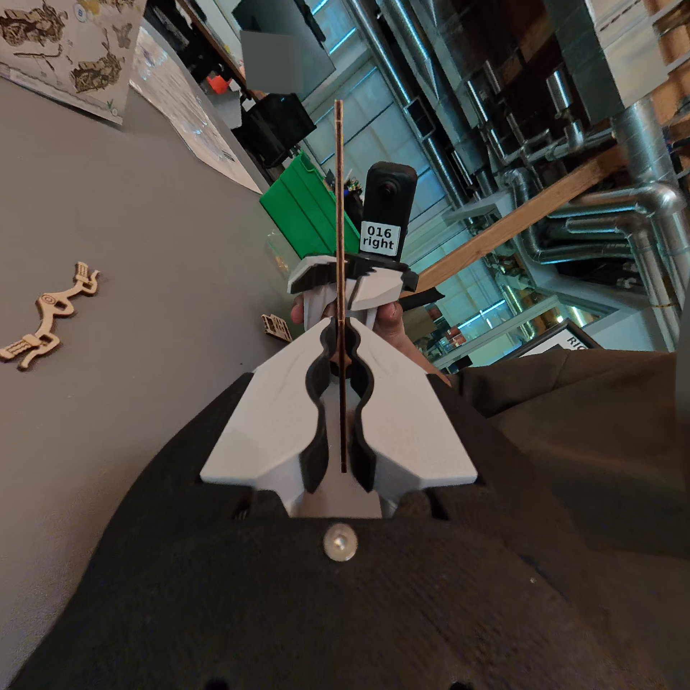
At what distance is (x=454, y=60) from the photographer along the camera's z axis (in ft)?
11.545

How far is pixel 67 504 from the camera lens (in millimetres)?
88

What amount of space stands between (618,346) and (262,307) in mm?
3511

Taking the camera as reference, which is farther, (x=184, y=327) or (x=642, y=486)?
(x=642, y=486)

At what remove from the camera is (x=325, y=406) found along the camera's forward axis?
27.3 centimetres

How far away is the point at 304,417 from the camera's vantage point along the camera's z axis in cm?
7.9

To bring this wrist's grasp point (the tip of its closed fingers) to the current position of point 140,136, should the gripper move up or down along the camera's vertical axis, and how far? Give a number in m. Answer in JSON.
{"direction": "up", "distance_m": 0.168}

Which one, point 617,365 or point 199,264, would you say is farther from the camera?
point 617,365

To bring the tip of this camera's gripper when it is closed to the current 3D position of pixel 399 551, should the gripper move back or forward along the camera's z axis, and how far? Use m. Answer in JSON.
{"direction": "back", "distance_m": 0.104}

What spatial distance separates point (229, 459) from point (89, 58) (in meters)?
0.280

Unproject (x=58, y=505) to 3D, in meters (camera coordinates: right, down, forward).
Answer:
(-0.085, 0.048, 0.086)

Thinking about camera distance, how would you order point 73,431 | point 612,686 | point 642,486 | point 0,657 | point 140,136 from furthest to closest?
1. point 140,136
2. point 642,486
3. point 73,431
4. point 0,657
5. point 612,686

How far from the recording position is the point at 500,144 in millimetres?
3724

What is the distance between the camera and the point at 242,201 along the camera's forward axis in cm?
39.9

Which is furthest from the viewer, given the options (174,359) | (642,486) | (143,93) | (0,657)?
(143,93)

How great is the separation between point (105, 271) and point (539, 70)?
4.468 metres

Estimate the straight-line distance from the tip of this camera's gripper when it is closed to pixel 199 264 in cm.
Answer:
14.2

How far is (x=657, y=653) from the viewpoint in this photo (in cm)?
16.7

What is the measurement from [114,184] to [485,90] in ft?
16.218

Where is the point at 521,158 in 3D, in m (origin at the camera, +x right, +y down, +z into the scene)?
(2.219, -2.345, 3.636)

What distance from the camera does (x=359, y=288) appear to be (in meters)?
0.168

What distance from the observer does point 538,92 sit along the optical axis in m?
3.113

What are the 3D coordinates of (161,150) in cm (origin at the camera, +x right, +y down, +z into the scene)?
(-17.4, -18.4, 27.4)

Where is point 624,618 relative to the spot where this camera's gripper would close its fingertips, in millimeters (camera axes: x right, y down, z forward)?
(176, 187, 30)

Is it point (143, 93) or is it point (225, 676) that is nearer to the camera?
point (225, 676)

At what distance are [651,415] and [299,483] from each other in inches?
14.34

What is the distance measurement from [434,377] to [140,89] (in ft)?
1.414
